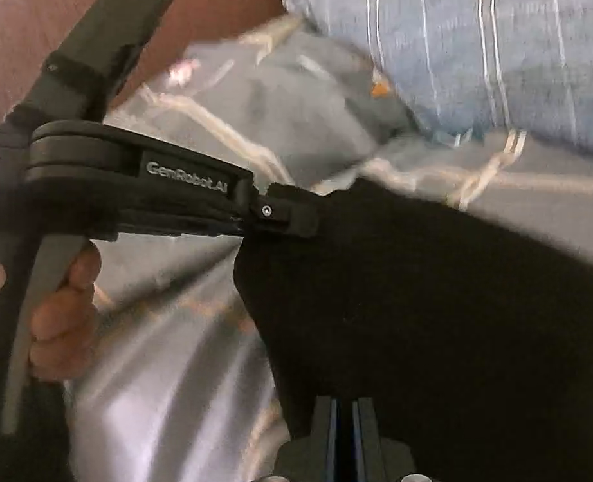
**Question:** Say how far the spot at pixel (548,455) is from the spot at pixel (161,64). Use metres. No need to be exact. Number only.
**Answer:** 0.65

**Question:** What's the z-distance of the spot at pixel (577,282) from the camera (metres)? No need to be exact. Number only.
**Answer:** 0.14

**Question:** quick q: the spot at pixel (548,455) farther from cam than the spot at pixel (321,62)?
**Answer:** No

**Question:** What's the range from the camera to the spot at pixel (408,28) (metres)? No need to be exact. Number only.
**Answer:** 0.42

